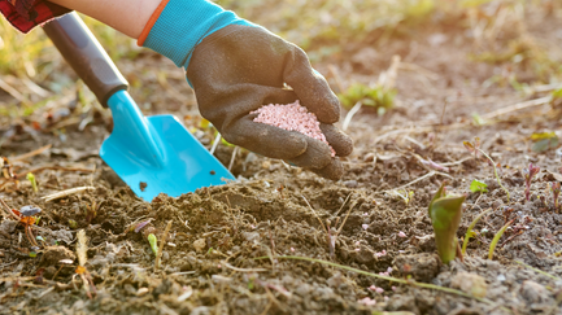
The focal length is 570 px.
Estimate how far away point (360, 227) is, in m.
0.470
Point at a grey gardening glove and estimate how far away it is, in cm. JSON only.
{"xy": [262, 82], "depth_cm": 50.7}
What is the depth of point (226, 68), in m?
0.490
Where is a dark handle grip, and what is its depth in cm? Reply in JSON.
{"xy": [86, 56], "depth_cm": 61.7}
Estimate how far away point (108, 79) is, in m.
0.619
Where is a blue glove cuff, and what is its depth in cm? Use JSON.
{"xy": [187, 25], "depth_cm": 48.9}
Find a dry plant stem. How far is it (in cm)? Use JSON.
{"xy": [382, 276], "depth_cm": 40.6}
